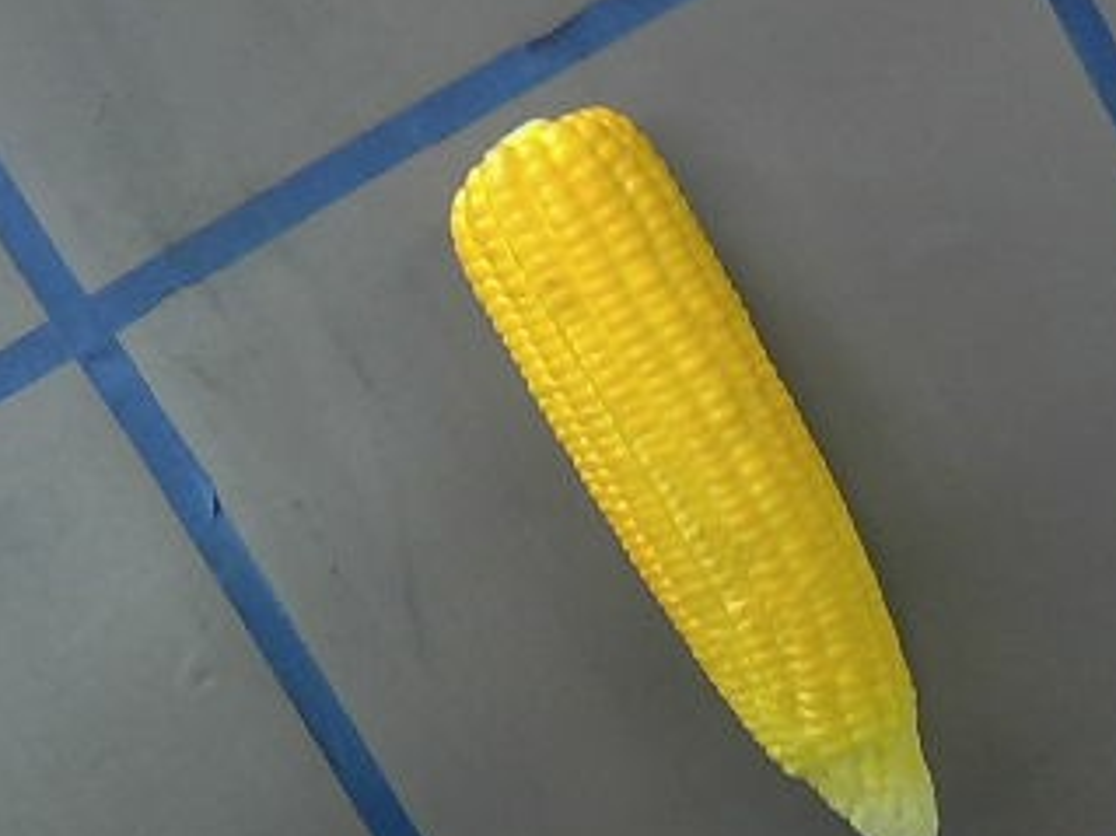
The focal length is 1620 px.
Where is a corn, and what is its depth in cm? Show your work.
Pixel: (589, 264)
Edge pixels: (625, 545), (811, 441)
Size in the image = √((811 − 625)² + (545 − 441)²) = 213 px
Real size ≈ 4.7 cm
Depth = focal length × real size ÷ size in the image = 1620 × 4.7 ÷ 213 = 35.7 cm
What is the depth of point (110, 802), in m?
0.385
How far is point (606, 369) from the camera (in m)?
0.341
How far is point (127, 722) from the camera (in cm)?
38.4
